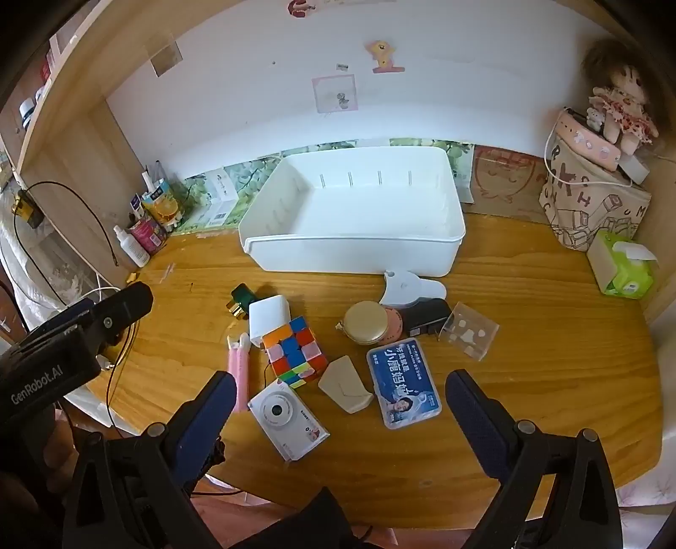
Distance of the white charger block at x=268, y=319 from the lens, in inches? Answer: That's 12.7 inches.
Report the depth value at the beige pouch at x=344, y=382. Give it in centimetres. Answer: Estimated at 26.7 centimetres.
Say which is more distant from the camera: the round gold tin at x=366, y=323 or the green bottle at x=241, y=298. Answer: The green bottle is further.
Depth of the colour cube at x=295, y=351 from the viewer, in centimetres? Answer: 26.6 centimetres, roughly.
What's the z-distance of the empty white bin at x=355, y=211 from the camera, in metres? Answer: Approximately 0.451 metres.
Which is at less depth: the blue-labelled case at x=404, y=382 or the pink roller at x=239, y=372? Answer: Going with the blue-labelled case.
